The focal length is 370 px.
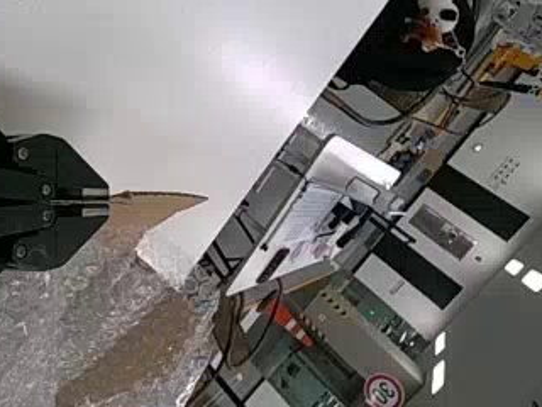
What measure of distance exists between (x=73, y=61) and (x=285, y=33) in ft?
0.741

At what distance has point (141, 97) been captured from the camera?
1.033 feet

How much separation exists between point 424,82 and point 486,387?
4.799 metres

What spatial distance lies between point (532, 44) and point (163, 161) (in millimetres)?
4514

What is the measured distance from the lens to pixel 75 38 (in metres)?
0.243

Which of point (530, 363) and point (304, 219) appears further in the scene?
point (530, 363)

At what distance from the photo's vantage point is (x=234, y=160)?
479 millimetres

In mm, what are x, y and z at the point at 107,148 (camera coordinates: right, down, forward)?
(-147, -50, 323)

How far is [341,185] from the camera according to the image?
1293mm

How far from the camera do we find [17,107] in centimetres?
24.5

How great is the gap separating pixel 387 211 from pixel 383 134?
10.333 ft

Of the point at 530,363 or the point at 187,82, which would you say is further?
the point at 530,363

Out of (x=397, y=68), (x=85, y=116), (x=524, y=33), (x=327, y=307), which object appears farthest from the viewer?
(x=327, y=307)

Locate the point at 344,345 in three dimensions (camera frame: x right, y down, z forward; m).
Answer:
(1.505, 2.919, 7.607)

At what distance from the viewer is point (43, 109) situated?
25.9cm

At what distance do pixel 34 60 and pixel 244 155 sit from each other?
283mm

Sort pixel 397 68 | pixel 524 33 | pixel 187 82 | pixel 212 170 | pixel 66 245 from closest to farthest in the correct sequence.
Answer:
pixel 66 245
pixel 187 82
pixel 212 170
pixel 397 68
pixel 524 33

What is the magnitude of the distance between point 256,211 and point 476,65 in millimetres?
3813

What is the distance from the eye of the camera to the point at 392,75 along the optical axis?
1.069 m

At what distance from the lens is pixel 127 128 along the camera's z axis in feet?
1.068

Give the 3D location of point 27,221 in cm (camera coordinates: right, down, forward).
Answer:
(-8.0, 0.6, 11.7)

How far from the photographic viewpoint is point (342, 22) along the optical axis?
1.489ft
